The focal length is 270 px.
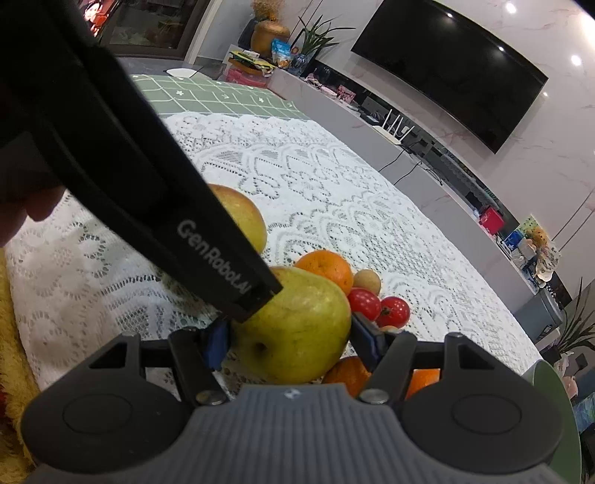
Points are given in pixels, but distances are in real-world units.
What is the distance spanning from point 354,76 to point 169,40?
1817 millimetres

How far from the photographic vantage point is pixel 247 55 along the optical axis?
1.749 metres

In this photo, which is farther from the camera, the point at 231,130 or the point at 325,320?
the point at 231,130

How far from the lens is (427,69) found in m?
1.373

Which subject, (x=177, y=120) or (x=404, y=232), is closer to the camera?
(x=177, y=120)

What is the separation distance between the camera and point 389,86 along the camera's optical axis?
1639 mm

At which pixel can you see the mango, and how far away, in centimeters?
(241,212), 15.6 centimeters

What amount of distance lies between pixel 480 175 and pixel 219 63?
2495mm

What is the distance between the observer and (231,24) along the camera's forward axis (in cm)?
195.6

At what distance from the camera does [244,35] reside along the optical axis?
1956 mm

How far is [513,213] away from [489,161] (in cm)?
37.5

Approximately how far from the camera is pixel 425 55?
4.388 ft

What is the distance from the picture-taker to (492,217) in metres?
1.406

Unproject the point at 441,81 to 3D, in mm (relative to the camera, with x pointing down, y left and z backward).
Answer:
(-1078, -948, -1354)

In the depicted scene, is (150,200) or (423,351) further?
(423,351)

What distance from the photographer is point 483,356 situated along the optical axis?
66 mm

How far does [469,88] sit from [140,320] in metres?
1.941

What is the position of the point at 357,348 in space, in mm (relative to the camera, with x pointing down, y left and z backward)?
(44, -29, -117)

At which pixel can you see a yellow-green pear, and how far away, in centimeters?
(298, 327), 11.2 centimeters
